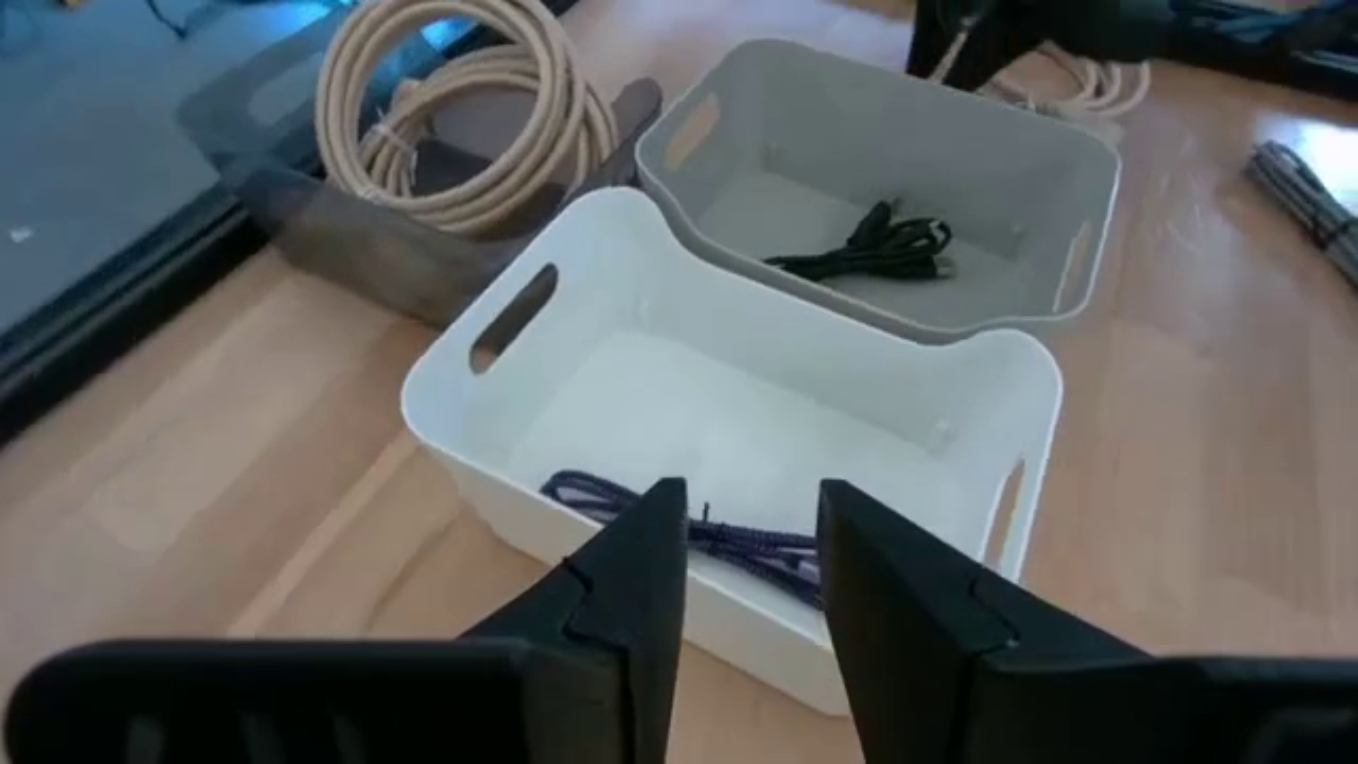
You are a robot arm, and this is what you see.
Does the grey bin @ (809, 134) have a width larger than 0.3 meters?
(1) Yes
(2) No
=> (2)
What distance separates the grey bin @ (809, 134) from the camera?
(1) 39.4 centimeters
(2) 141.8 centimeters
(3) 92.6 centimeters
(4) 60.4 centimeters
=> (1)
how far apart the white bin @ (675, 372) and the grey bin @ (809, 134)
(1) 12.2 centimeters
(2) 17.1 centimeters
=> (2)
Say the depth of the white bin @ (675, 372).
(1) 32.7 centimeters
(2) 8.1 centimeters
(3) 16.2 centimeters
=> (1)
